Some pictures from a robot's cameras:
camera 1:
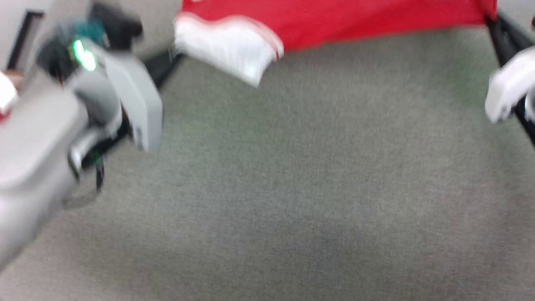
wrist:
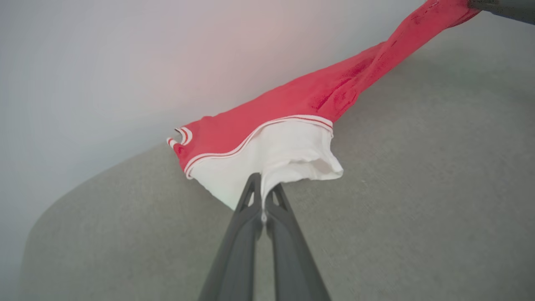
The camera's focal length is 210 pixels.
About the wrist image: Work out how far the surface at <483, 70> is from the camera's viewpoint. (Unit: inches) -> about 12.8 in
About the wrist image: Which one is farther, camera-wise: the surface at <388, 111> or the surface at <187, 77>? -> the surface at <187, 77>
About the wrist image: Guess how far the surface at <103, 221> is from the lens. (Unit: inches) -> about 11.2 in
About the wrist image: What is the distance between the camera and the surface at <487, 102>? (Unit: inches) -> about 11.2 in
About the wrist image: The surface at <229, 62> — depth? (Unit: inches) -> about 15.8 in
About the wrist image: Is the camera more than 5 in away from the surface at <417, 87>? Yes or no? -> yes
